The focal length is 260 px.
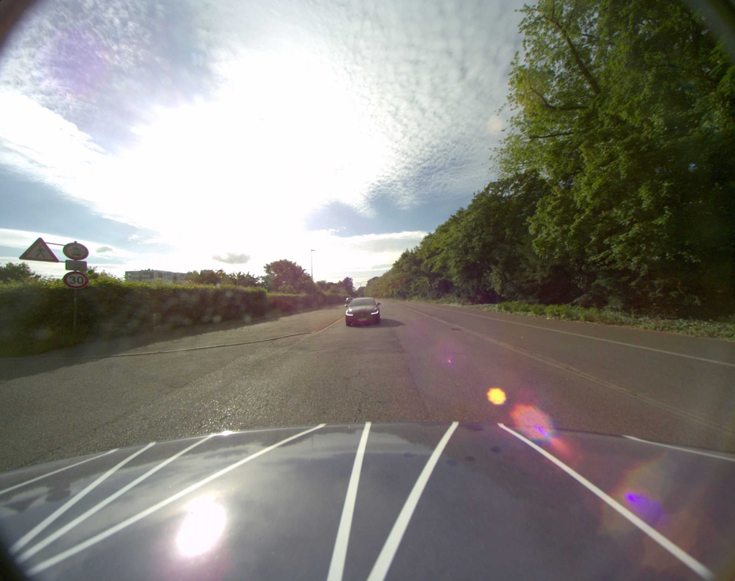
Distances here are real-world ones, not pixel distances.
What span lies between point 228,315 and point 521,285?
19.1m

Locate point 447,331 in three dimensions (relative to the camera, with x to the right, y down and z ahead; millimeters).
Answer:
(4032, 1954, 13290)

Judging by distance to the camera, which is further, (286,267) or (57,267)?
(286,267)

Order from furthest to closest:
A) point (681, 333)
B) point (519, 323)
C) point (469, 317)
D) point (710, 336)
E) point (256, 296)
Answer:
point (256, 296) > point (469, 317) > point (519, 323) > point (681, 333) > point (710, 336)

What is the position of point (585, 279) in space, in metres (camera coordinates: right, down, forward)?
(12.60, -0.81, 15.01)

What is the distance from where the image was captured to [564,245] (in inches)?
431

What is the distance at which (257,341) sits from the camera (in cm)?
966

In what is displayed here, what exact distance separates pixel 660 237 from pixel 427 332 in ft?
27.5

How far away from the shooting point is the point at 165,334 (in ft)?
38.0

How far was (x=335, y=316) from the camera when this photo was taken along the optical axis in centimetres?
2315

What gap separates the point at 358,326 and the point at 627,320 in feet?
39.0

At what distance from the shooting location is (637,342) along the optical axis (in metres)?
7.62

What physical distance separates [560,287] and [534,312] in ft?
18.0

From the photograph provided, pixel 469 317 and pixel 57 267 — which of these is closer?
pixel 57 267

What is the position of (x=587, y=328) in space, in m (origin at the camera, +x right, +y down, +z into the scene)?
(8.64, 1.39, 10.20)

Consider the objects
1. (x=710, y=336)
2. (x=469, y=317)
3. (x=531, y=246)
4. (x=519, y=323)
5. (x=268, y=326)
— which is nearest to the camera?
(x=710, y=336)

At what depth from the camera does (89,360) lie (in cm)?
728

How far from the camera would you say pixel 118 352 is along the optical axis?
8.13 m

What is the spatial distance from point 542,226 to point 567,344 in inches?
246

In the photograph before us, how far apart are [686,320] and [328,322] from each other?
16.3 meters

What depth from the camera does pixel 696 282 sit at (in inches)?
310

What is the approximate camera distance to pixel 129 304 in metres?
10.3

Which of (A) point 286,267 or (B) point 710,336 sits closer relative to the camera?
(B) point 710,336
